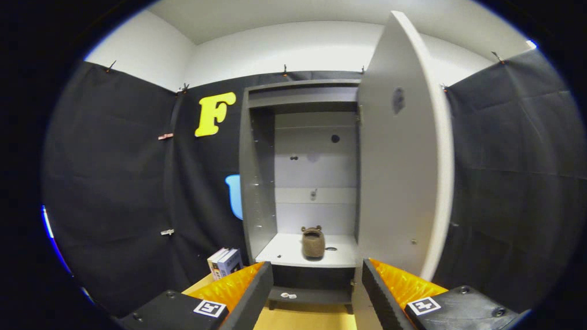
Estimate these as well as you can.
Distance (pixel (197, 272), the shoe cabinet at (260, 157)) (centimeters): 99.9
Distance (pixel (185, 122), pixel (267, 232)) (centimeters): 90.3
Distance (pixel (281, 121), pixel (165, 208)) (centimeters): 90.7
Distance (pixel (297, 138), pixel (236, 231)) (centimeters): 64.4
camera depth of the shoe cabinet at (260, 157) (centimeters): 65.6
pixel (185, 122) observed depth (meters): 1.021
